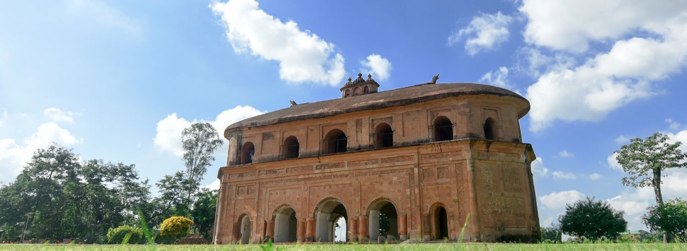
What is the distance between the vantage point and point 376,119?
22.4 meters

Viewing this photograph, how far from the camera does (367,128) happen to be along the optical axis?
22512 mm

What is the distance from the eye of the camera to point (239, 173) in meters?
24.6

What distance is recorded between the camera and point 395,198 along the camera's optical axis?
20268 millimetres

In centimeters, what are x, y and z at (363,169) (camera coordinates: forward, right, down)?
(2134, 99, 207)

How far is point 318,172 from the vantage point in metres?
22.5

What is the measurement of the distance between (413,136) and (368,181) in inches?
118

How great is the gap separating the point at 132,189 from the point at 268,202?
24456 millimetres

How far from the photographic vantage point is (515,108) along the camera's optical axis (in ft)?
69.9

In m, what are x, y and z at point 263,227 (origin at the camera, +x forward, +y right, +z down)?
(23.19, -4.03, 5.16)

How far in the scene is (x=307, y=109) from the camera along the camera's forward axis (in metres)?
25.7

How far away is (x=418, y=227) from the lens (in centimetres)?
1923

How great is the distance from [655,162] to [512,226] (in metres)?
22.6

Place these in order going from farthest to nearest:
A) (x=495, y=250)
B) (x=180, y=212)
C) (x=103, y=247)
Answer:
(x=180, y=212)
(x=103, y=247)
(x=495, y=250)

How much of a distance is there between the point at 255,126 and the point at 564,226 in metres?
21.4

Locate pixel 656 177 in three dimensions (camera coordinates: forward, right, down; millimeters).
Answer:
(33735, 24184, 4071)

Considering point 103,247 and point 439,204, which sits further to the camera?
point 439,204

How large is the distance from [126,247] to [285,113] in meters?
19.7

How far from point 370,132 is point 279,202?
5.92m

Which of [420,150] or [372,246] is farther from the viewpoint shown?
[420,150]

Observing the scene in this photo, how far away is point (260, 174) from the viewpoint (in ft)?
79.1

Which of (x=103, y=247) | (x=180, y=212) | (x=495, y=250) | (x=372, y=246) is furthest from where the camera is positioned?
(x=180, y=212)

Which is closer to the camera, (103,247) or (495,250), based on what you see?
(495,250)
